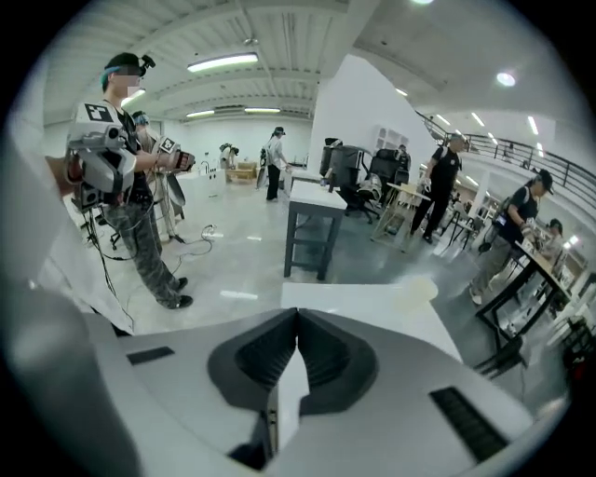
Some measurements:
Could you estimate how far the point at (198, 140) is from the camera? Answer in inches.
~164.3 in.
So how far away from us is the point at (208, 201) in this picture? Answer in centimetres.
~279.6 cm.
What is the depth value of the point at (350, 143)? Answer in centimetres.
~290.9 cm.
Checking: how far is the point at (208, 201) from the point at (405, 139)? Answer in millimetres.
~5266 mm.
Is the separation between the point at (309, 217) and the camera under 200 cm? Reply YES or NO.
YES.
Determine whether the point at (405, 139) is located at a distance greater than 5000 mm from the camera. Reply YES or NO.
NO.
